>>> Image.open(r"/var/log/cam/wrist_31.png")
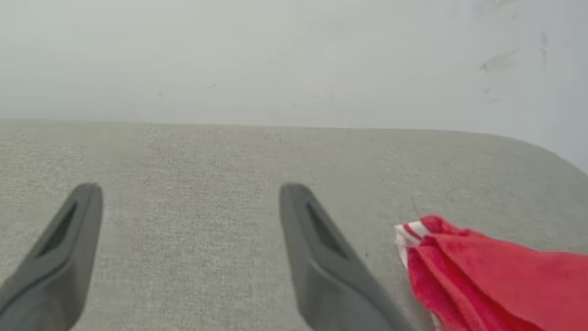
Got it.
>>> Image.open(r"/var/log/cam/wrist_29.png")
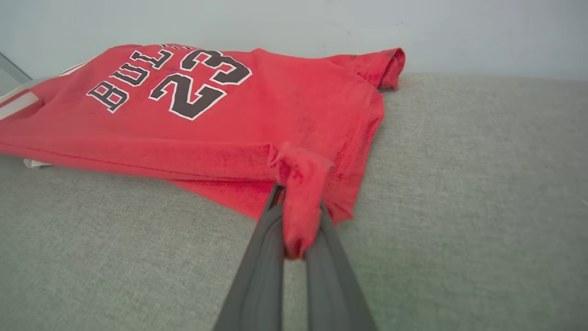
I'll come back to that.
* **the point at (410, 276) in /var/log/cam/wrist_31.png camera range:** 26.7 cm.
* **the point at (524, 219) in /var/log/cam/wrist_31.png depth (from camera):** 36.9 cm.
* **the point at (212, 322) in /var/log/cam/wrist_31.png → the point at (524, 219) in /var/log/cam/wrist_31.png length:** 24.9 cm.
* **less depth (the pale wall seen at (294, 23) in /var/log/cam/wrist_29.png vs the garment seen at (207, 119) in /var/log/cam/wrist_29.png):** The garment.
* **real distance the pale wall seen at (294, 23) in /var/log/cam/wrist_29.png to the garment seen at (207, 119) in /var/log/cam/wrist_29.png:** 25.3 cm.
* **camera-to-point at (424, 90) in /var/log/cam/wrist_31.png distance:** 65.2 cm.
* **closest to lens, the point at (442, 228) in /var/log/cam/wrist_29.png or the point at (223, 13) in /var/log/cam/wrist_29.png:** The point at (442, 228) in /var/log/cam/wrist_29.png.
